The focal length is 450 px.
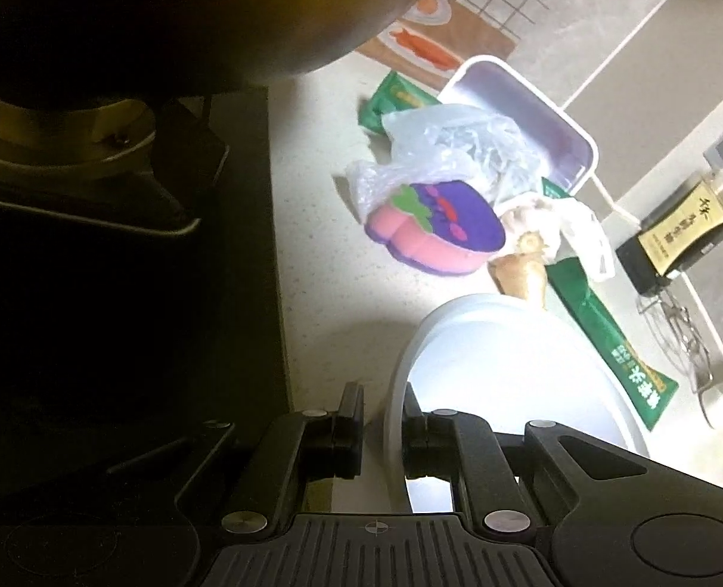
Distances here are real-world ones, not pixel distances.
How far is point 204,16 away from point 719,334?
741 millimetres

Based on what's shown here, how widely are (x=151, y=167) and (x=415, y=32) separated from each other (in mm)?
412

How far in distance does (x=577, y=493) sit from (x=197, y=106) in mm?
281

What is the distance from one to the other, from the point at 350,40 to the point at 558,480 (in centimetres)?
15.2

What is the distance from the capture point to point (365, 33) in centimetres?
14.5

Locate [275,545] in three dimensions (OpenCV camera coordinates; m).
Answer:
(-0.013, 0.036, 0.057)

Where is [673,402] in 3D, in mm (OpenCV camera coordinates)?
(370, 131, 428)

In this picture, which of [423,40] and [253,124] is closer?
[253,124]

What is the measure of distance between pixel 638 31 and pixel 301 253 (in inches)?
24.83

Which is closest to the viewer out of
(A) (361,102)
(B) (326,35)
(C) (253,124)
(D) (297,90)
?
(B) (326,35)

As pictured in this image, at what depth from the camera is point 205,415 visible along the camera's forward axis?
6.32 inches

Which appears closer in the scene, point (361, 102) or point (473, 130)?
point (473, 130)

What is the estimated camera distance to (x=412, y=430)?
11.0cm

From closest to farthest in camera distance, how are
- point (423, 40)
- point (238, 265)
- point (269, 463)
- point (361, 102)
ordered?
point (269, 463)
point (238, 265)
point (361, 102)
point (423, 40)

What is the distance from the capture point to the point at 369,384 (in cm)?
21.9

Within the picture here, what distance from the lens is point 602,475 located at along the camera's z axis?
0.07 metres

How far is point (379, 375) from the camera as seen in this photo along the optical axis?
8.92 inches

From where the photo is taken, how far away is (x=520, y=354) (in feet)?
0.62

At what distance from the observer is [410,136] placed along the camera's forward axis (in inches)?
12.29

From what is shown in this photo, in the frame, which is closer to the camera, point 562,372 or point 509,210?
point 562,372

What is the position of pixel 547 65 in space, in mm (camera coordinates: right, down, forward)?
(267, -329, 549)

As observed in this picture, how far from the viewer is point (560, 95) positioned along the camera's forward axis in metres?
0.60

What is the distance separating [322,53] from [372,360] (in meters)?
0.15
